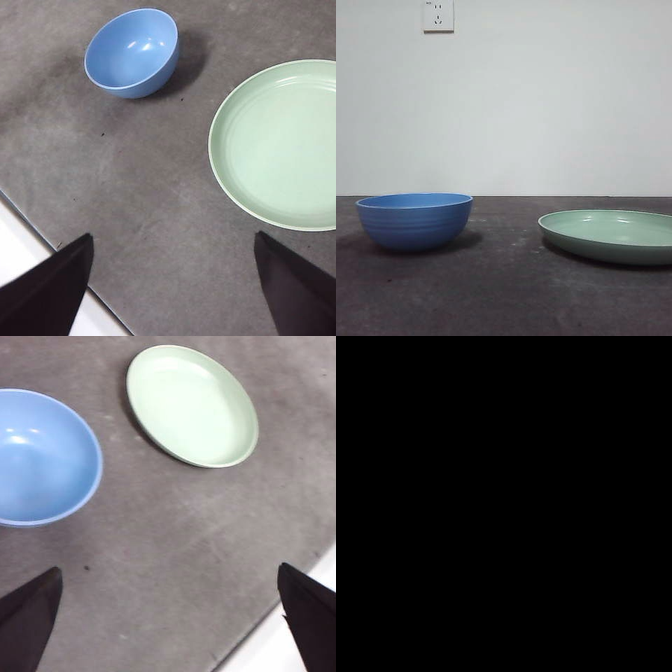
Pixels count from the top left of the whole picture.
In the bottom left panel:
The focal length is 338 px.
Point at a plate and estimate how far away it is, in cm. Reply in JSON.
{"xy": [192, 404], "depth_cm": 49.1}
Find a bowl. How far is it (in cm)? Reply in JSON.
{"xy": [17, 456], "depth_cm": 34.0}
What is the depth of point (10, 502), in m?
0.32
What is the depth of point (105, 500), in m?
0.38
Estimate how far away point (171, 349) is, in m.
0.49
